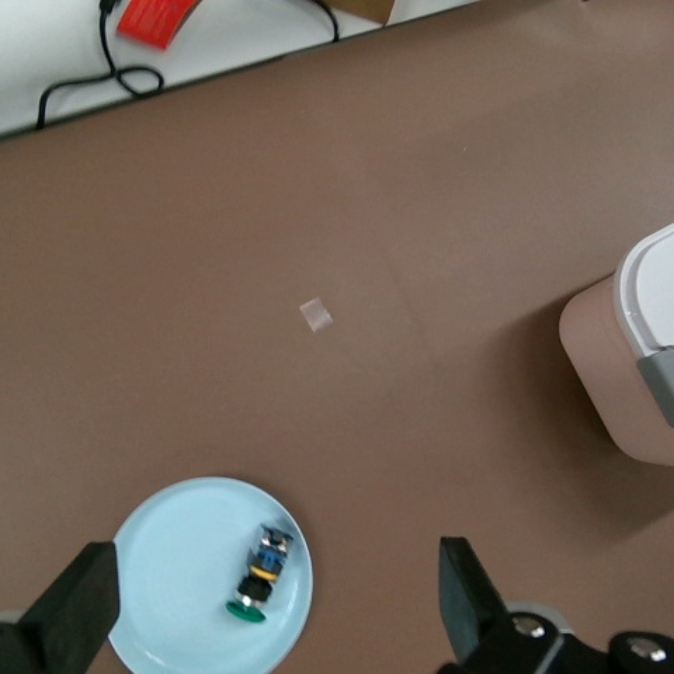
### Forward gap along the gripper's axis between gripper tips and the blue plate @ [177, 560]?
The blue plate @ [177, 560] is 31.5 centimetres ahead.

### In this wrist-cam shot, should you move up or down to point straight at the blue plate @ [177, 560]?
That's a move down.

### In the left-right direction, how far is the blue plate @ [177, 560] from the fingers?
Close to 11.6 centimetres left.

